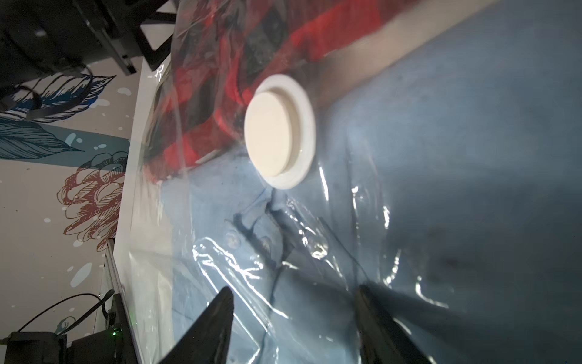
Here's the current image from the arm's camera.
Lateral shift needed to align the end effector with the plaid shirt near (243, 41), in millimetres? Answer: left: 35 mm
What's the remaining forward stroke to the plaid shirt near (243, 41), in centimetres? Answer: approximately 10.8 cm
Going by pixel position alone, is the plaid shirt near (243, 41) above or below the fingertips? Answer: above
